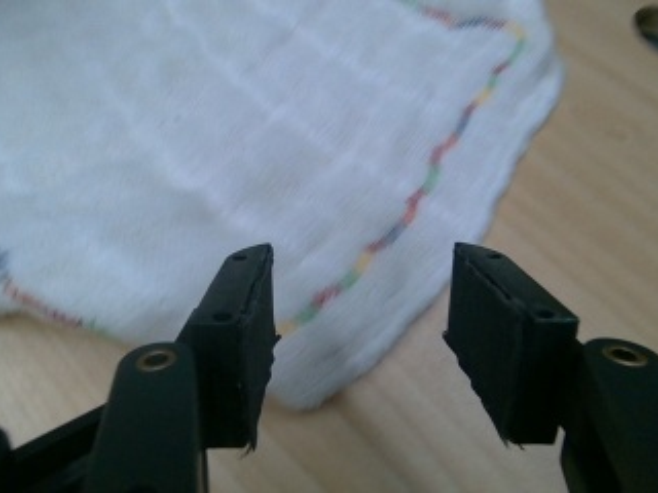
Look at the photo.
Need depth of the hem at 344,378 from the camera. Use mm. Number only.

144

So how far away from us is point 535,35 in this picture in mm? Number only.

223

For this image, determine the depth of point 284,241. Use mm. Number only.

167

